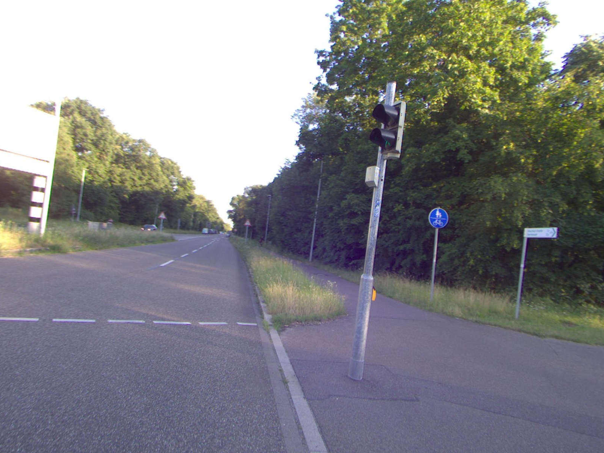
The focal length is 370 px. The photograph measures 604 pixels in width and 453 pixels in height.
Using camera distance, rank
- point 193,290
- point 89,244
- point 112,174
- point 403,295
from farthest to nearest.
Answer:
point 112,174 > point 89,244 > point 403,295 > point 193,290

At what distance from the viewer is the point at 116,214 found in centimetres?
7119

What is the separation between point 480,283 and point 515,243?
3.03 meters

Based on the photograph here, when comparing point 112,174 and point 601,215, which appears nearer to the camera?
point 601,215

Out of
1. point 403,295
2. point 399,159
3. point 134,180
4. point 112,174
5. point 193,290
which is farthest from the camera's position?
point 134,180

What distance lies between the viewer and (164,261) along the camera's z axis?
16149mm

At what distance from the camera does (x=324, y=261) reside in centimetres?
2676

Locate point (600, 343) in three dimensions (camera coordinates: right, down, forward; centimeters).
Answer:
(712, 269, 905)

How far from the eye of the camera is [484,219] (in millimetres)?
15408

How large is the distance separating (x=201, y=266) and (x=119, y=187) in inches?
2576

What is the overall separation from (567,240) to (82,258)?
17.4 metres

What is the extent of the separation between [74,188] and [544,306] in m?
59.5

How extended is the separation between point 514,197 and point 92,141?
241 ft

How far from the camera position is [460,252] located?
16.6 meters

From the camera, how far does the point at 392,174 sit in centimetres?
2472

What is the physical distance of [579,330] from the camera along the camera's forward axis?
10.3m

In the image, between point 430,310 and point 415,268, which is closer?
point 430,310

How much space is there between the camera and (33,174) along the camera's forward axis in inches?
508

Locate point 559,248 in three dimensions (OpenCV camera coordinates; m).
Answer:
(9.74, 0.82, 14.42)

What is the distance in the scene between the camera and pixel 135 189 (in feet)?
255

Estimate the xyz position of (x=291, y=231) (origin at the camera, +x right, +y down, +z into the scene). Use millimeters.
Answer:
(-1040, 529, 37667)

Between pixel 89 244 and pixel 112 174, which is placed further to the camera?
pixel 112 174

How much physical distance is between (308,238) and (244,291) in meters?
21.0
